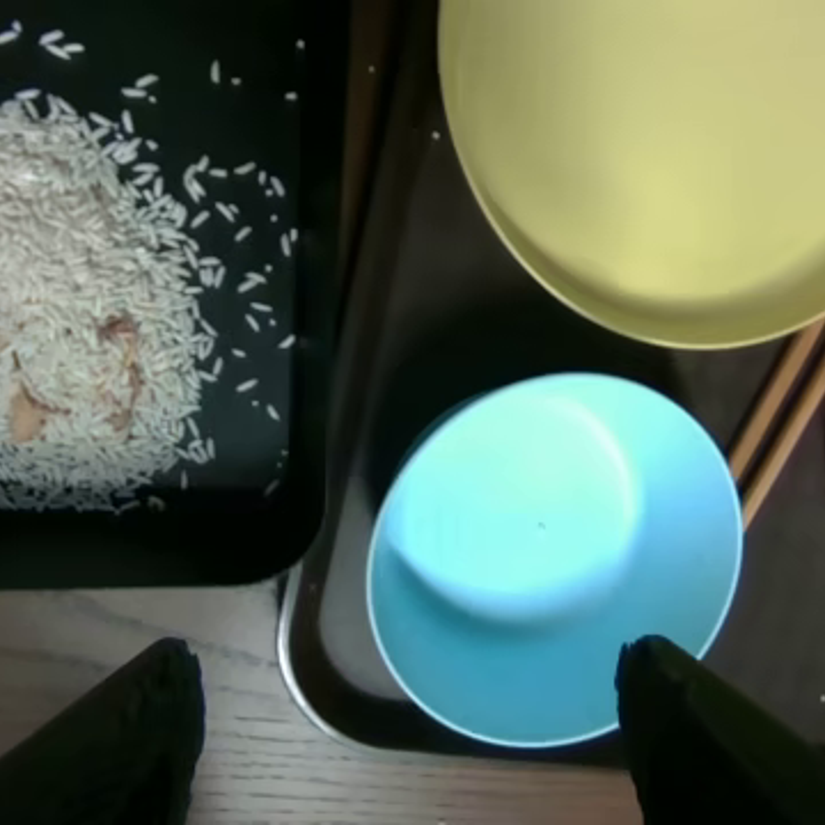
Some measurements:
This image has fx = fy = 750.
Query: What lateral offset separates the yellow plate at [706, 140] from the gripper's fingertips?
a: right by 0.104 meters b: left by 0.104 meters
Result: a
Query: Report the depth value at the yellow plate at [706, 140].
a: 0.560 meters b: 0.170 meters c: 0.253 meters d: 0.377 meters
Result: c
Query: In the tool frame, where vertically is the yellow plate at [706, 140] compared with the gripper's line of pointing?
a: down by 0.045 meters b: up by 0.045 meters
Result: b
